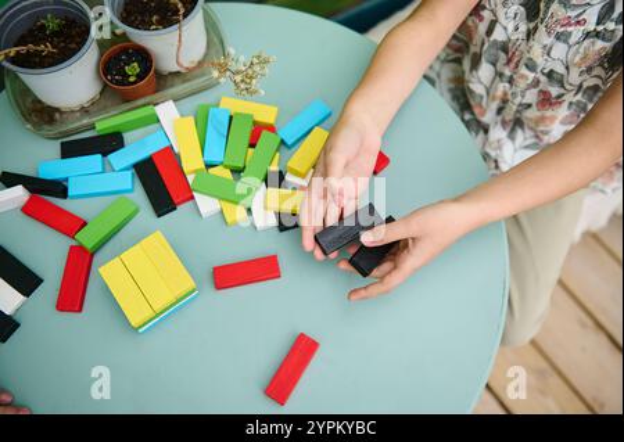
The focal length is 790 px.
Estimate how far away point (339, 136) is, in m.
0.844
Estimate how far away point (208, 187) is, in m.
0.853
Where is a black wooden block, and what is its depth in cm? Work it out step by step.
Location: (347, 229)
Edges: (319, 245), (376, 212)
Size in pixels = sqrt((376 - 319)**2 + (245 - 212)**2) = 66 px
Physical size ~ 6.9 cm
Depth = focal length * physical size / size in pixels = 790 * 6.9 / 66 = 82.6 cm
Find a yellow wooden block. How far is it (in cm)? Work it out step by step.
Location: (126, 293)
Edges: (108, 262), (144, 323)
Size in pixels = sqrt((144 - 108)**2 + (323 - 262)**2) = 71 px
Physical size ~ 7.3 cm
Depth = focal length * physical size / size in pixels = 790 * 7.3 / 71 = 81.2 cm
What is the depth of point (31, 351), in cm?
80.7
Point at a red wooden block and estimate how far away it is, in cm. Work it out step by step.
Location: (291, 369)
Edges: (273, 399), (309, 337)
Size in pixels = sqrt((309 - 273)**2 + (399 - 337)**2) = 72 px
Physical size ~ 7.2 cm
Depth = focal length * physical size / size in pixels = 790 * 7.2 / 72 = 79.0 cm
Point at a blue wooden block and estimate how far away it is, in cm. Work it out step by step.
Location: (71, 166)
Edges: (39, 172), (103, 162)
Size in pixels = sqrt((103 - 39)**2 + (172 - 162)**2) = 65 px
Physical size ~ 7.1 cm
Depth = focal length * physical size / size in pixels = 790 * 7.1 / 65 = 86.3 cm
